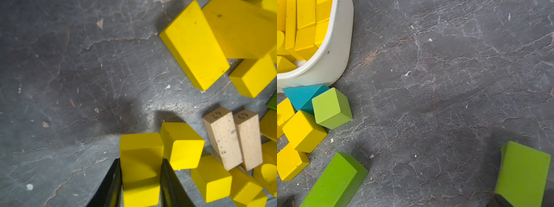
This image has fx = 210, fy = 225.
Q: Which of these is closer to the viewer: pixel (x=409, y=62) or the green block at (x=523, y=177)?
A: green block at (x=523, y=177)
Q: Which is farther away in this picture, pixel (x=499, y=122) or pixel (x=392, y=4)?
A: pixel (x=392, y=4)
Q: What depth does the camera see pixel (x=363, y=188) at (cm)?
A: 20.9
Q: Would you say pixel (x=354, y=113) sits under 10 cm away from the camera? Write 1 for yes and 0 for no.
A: 0
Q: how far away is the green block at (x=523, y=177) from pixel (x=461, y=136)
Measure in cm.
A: 6.0
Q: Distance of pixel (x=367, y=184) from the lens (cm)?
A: 21.0
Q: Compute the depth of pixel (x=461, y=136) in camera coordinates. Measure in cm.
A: 21.0
